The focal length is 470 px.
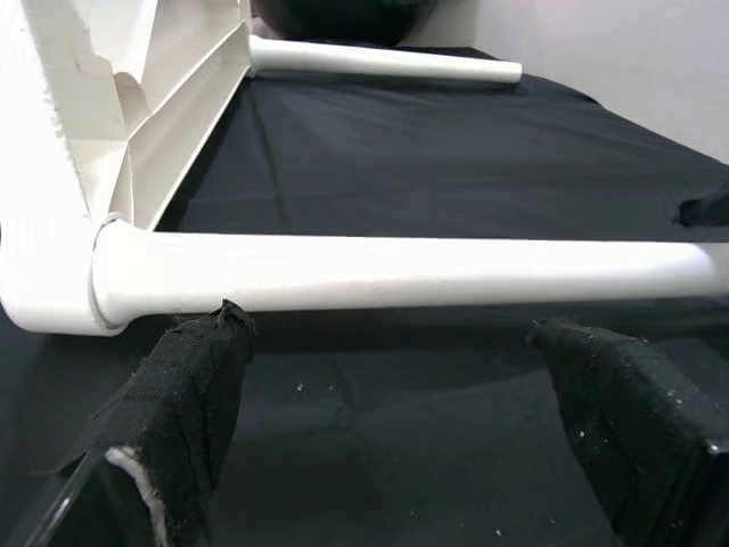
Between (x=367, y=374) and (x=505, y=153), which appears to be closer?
(x=367, y=374)

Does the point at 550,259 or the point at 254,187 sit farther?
the point at 254,187

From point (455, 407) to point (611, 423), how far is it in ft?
0.36

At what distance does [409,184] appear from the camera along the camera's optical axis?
14.14 inches

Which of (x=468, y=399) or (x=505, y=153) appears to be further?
(x=505, y=153)

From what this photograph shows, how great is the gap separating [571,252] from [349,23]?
739 millimetres

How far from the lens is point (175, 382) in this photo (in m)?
0.07

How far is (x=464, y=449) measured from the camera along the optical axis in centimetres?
16.8

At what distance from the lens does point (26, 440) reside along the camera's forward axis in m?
0.16

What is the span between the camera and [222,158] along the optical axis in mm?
374

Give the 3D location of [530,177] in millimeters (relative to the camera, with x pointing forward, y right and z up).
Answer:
(380, 129, 81)

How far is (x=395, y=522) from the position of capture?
0.15m

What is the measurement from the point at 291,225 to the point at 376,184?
8.9 centimetres

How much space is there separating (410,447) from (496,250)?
0.09 m

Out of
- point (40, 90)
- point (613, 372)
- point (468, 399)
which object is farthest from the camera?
point (468, 399)

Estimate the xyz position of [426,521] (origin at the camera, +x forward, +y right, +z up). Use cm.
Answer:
(14.7, 1.7, -7.8)

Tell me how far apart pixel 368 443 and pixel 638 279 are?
0.14 m

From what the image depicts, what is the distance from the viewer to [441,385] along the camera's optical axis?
0.621 ft

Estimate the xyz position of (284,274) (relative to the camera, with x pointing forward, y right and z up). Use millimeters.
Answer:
(172, -33, 1)

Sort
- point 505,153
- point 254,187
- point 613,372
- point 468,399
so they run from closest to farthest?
point 613,372 < point 468,399 < point 254,187 < point 505,153

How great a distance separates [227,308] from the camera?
4.07 inches

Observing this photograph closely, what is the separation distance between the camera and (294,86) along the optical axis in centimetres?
56.4

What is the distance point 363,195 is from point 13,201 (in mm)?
217
